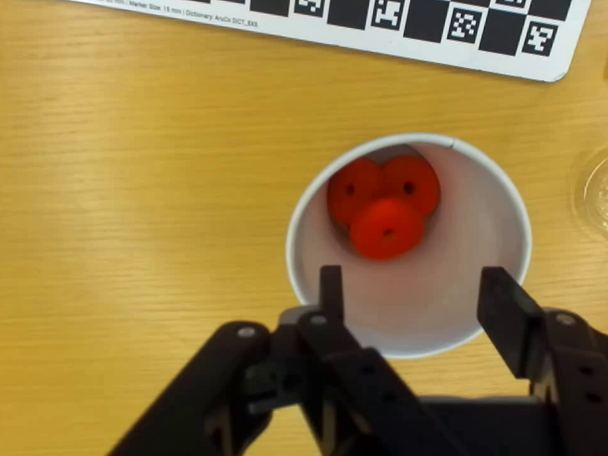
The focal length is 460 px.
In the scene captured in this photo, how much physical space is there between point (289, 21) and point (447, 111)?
0.098 m

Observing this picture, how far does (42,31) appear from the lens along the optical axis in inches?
10.12

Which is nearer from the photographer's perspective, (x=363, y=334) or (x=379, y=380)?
(x=379, y=380)

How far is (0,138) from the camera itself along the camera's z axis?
0.907 ft

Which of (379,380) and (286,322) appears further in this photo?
(286,322)

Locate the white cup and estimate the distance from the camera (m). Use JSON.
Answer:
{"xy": [482, 209], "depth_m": 0.195}

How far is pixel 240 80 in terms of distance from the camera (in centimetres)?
25.8

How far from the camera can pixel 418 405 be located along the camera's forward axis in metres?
0.084

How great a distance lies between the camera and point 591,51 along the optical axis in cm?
24.1

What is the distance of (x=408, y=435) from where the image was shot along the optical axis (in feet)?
0.246

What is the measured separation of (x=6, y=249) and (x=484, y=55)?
304 millimetres

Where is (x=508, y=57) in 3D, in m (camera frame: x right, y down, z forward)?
(0.107, -0.090, 0.239)

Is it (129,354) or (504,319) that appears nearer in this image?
(504,319)

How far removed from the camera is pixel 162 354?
1.037ft

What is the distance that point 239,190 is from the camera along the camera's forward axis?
0.910ft

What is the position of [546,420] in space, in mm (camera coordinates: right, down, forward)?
(47, 37, 88)

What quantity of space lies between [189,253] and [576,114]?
0.786ft

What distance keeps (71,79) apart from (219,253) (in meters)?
0.126
